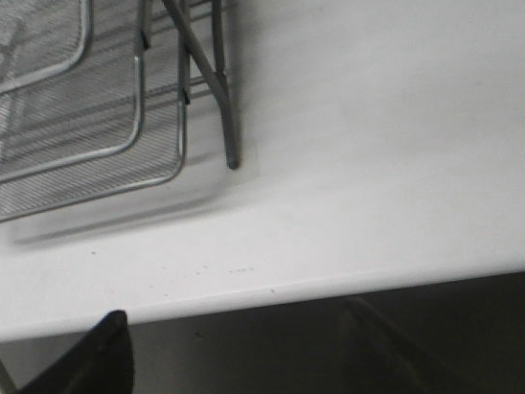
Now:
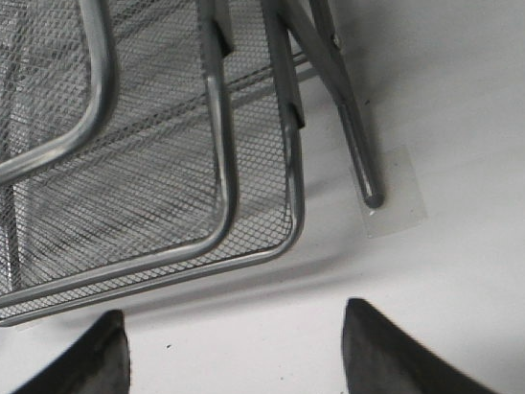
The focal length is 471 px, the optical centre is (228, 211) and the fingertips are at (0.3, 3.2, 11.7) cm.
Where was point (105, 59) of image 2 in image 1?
[88, 28]
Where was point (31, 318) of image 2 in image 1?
out of view
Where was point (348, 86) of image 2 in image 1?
[227, 99]
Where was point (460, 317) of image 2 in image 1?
[267, 229]
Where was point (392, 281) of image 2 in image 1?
[236, 210]
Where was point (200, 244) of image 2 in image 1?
[119, 147]
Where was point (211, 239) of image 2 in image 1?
[127, 143]
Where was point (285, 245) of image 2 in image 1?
[173, 173]
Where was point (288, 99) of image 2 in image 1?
[182, 86]
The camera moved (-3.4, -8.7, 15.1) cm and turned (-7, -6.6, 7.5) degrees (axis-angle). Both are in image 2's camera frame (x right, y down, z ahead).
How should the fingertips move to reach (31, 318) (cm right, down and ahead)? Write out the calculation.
Same point in image 1: out of view, so can't triangulate
Depth by eye ≈ 30.1 cm
Right of the camera = (x - centre x) × depth / focal length = (31 - 228) × 30.1 / 471 = -12.6 cm
Down from the camera = (y - centre y) × depth / focal length = (318 - 211) × 30.1 / 471 = 6.8 cm
Offset = (right, down, depth) - fingertips = (-12.6, 6.8, 30.1) - (0.3, 3.2, 11.7) = (-12.9, 3.6, 18.4) cm
If I closed now, would that point be between the fingertips? no
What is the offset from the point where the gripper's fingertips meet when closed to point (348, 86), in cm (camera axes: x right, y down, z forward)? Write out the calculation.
Same point in image 1: (227, 99)
Lens distortion: small
With the camera's turn undone = (227, 99) rotated by (7, 6.6, -7.5) degrees = (263, 33)
Parallax in x = 263 - 348 = -85 px
Pixels from centre = 263 - 228 = 35 px
Depth = (focal length × move right - pixels from centre × move ahead) / parallax = (471 × (-3.4) - 35 × 15.1) / (-85) = (-1601.4 - 528.5) / (-85) = -2129.9 / (-85) = 25.1 cm
Right of the camera = (x - centre x) × depth / focal length = (348 - 228) × 25.1 / 471 = 6.4 cm
Down from the camera = (y - centre y) × depth / focal length = (86 - 211) × 25.1 / 471 = -6.7 cm
Offset = (right, down, depth) - fingertips = (6.4, -6.7, 25.1) - (0.3, 3.2, 11.7) = (6.1, -9.9, 13.4) cm
If I closed now, would that point be between the fingertips? no
